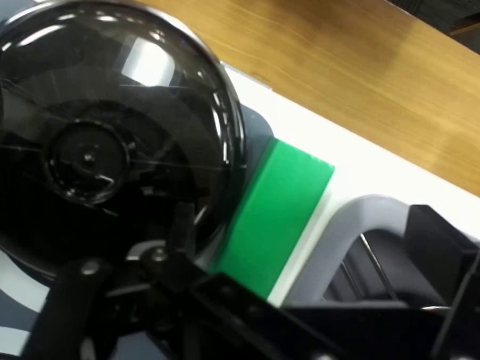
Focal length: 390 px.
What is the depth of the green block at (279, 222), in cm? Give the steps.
True span ≈ 3.0 cm
Edge pixels: (240, 203), (301, 233)
Apparent span = √((301 - 240)² + (233 - 203)²) = 68 px
Distance = focal length × true span / apparent span = 390 × 3.0 / 68 = 17.2 cm
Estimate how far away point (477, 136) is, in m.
0.75
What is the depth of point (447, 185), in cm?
18.8
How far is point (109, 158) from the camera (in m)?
0.16
